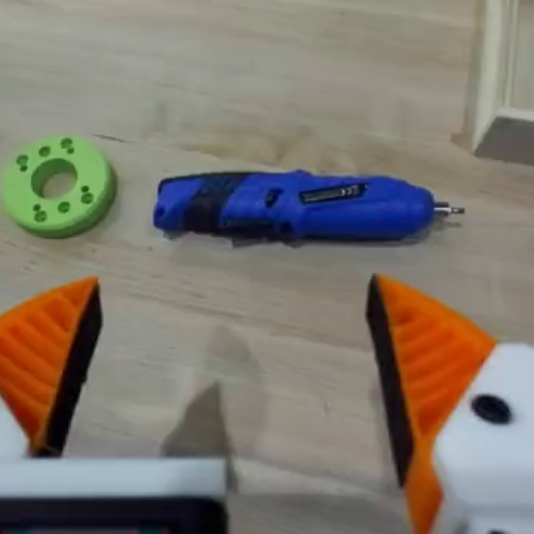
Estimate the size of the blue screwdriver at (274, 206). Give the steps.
Real span ≈ 22.1 cm
Edge pixels: (156, 206), (450, 206)
Apparent span = 450 - 156 = 294 px
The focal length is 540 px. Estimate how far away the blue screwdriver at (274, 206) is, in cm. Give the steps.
Depth = focal length × real span / apparent span = 540 × 22.1 / 294 = 40.6 cm
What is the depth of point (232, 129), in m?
0.466
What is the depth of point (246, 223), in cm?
39.8
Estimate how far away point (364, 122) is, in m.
0.460
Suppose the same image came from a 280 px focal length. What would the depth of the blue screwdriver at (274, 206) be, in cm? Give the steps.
Depth = focal length × real span / apparent span = 280 × 22.1 / 294 = 21.0 cm
